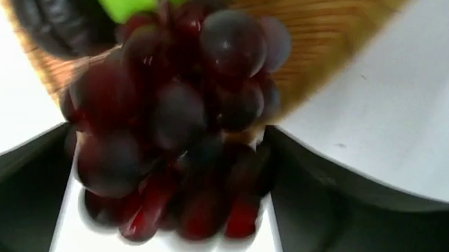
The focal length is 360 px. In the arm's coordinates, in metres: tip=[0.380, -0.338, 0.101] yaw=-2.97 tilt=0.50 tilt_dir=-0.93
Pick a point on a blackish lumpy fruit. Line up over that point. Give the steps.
Blackish lumpy fruit: pixel (58, 11)
Going straight down, the gripper lands at: (167, 132)
Offset right in the picture: about -0.061 m
Offset up in the picture: about 0.042 m
Picture right, in the arm's axes = (cos(yaw), sin(yaw)) = (cos(-2.97), sin(-2.97)) = (-0.985, -0.171)
Picture up, in the arm's axes = (-sin(yaw), cos(yaw)) = (0.171, -0.985)
Move = offset right * picture right + offset up * picture up = -0.061 * (-0.985, -0.171) + 0.042 * (0.171, -0.985) = (0.067, -0.031) m
Goal = tip + move = (0.380, -0.338) + (0.067, -0.031) = (0.447, -0.369) m
Distance to move = sqrt(0.067^2 + (-0.031)^2) = 0.074 m
Lined up before moving (within 0.02 m)? 0.074 >= 0.02, so no
